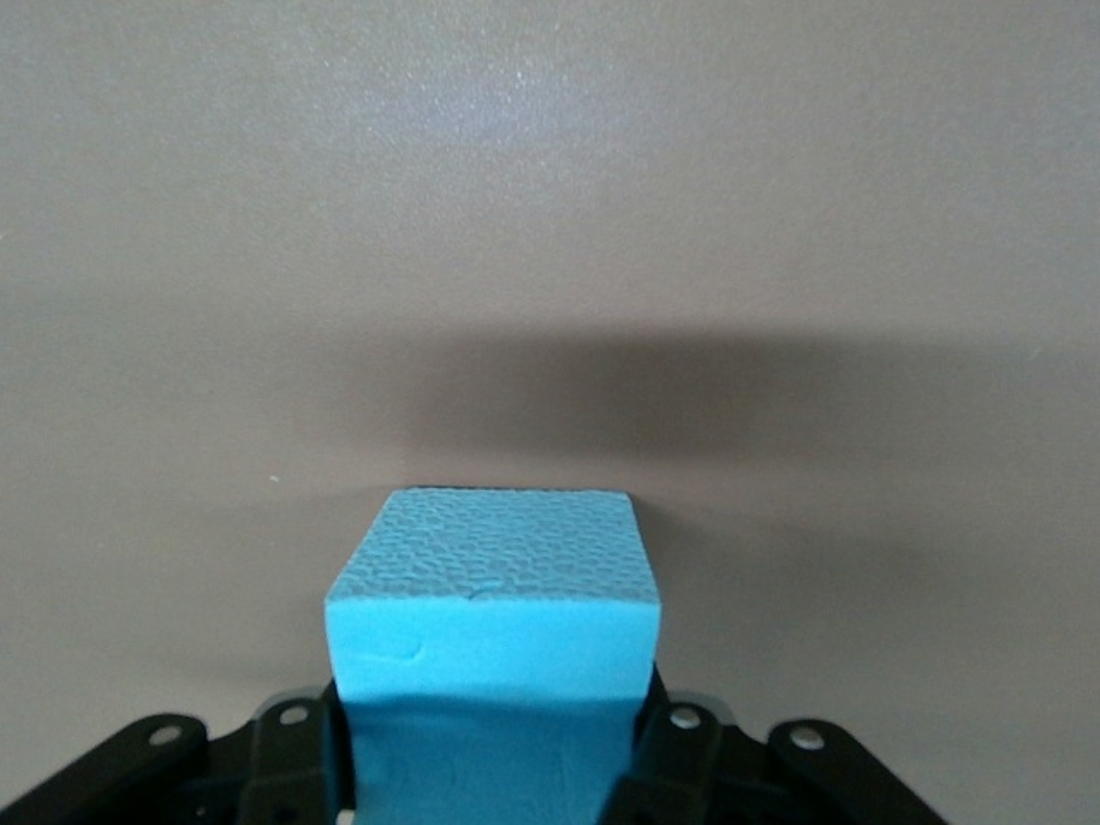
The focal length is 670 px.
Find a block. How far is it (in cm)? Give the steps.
Location: (494, 614)
Edges: (330, 656), (652, 656)
Size in the image = 652 - 330 = 322 px
Physical size: about 5.6 cm
Depth = focal length * physical size / size in the image = 670 * 5.6 / 322 = 11.7 cm
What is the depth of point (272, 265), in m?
0.166
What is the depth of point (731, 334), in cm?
16.2
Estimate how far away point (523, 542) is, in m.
0.137
